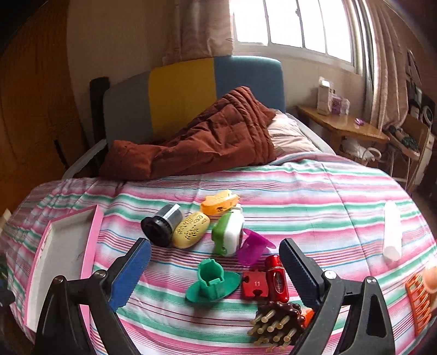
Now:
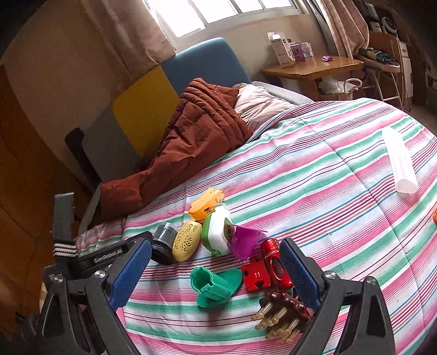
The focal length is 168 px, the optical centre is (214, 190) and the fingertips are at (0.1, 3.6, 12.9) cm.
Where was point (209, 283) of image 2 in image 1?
[220, 278]
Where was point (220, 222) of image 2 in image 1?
[238, 224]
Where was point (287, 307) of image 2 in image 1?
[290, 316]
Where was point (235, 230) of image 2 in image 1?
[247, 236]
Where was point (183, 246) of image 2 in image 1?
[188, 233]
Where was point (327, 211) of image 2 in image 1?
[325, 249]
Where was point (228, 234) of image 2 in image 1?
[239, 237]
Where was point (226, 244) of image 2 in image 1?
[236, 246]
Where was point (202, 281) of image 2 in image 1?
[212, 274]
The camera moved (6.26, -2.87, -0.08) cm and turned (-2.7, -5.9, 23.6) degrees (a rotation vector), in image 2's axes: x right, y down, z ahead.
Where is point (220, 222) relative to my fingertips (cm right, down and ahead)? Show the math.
Same point in image 1: (238, 224)
Lens distortion: small
With the camera's turn undone = (238, 224) rotated by (2.7, 5.9, -23.6) degrees = (266, 201)
Shift in x = 266 - 220 = 46 px
Pixels from centre = 266 - 214 = 52 px
Depth = (focal length · move right - pixels from centre · move ahead) / shift = (168 · 6.26 - 52 · (-0.08)) / 46 = (1051.68 - (-4.16)) / 46 = 1055.84 / 46 = 23.0 cm
Right of the camera ≈ 0.8 cm
Down from the camera ≈ 4.5 cm
Offset = (right, down, depth) - fingertips = (0.8, 4.5, 23.0) - (0.1, 3.6, 12.9) = (0.7, 0.9, 10.1) cm
Would the fingertips close on that exact spot? no
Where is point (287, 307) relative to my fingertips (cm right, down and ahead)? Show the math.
Same point in image 1: (290, 316)
Lens distortion: too large to triangulate
Estimated depth ≈ 11.3 cm
Right of the camera ≈ 6.5 cm
Down from the camera ≈ 10.4 cm
Offset = (right, down, depth) - fingertips = (6.5, 10.4, 11.3) - (0.1, 3.6, 12.9) = (6.4, 6.8, -1.6) cm
Would the fingertips close on that exact spot? no
